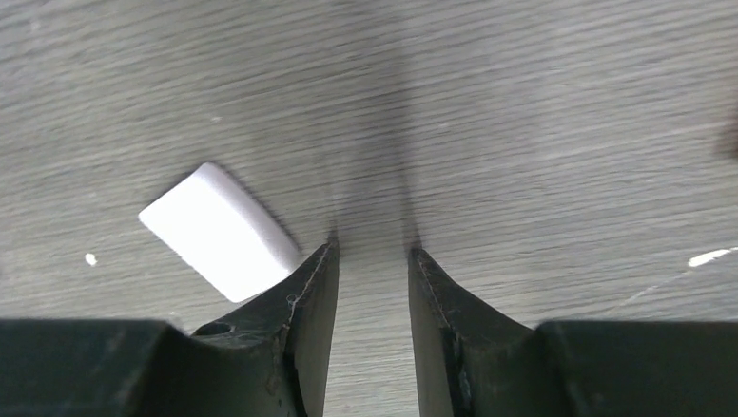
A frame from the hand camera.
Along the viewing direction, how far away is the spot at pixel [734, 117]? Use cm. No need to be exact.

12 centimetres

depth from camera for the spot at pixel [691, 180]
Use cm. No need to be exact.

13 centimetres

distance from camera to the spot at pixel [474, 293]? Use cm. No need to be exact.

16 centimetres

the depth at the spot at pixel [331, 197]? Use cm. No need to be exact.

14 centimetres

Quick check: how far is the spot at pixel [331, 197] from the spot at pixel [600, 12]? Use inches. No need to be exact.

4 inches

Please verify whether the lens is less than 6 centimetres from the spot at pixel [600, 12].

No

